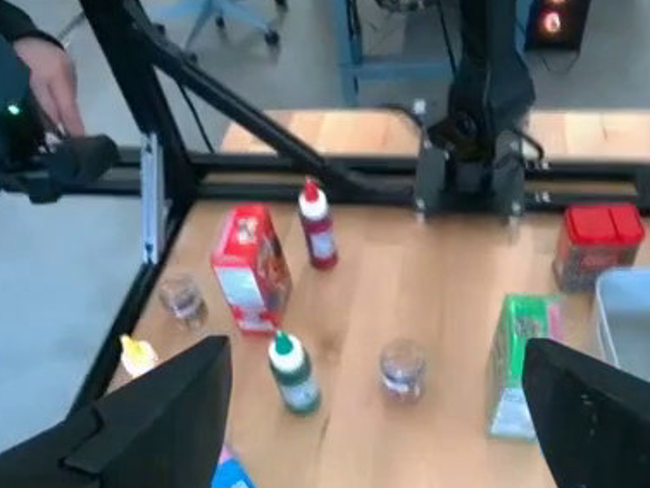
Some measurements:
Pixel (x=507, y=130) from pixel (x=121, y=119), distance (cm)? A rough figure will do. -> I'd say 212 cm.
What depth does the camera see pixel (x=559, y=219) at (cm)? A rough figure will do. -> About 64 cm.
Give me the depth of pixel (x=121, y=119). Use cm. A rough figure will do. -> Maybe 238 cm.
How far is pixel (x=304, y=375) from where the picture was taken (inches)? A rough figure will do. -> Approximately 19 in.
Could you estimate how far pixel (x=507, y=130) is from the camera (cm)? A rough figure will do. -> That's 58 cm.
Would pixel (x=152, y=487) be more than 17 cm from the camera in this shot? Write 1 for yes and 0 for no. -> 0
